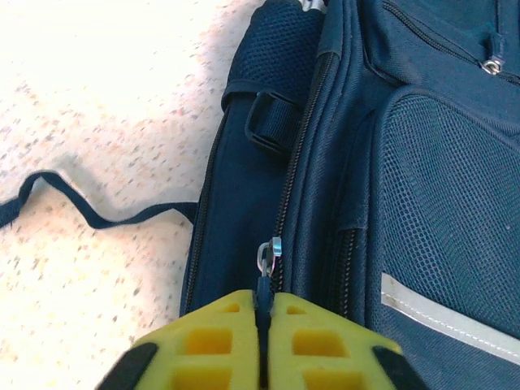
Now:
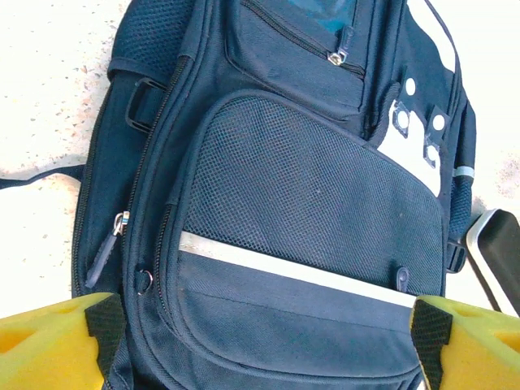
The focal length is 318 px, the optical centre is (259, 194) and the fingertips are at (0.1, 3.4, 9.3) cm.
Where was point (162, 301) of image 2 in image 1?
out of view
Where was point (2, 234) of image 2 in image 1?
[95, 288]
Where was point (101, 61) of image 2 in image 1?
[197, 101]
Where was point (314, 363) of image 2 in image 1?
out of view
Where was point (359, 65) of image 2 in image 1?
[517, 74]
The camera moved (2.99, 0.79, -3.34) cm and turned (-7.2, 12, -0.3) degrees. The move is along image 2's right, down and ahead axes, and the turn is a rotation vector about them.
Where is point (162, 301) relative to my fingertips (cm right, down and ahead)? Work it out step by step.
In image 1: out of view, so can't triangulate
Depth ≈ 15.0 cm
Right of the camera = (x - centre x) × depth / focal length = (162 - 259) × 15.0 / 318 = -4.6 cm
Down from the camera = (y - centre y) × depth / focal length = (301 - 194) × 15.0 / 318 = 5.0 cm
From the fingertips = (right, down, depth) - fingertips = (-4.6, 5.0, 15.0) - (0.1, 3.4, 9.3) = (-4.7, 1.6, 5.7) cm
Is that point where the fingertips would close? no
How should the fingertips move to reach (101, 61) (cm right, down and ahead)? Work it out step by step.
In image 1: (197, 101)
Lens distortion: small, but the point shifts too little to triangulate reliably
Depth ≈ 24.1 cm
Right of the camera ≈ -12.2 cm
Down from the camera ≈ -10.3 cm
From the fingertips = (right, down, depth) - fingertips = (-12.2, -10.3, 24.1) - (0.1, 3.4, 9.3) = (-12.3, -13.7, 14.8) cm
Is that point where the fingertips would close? no
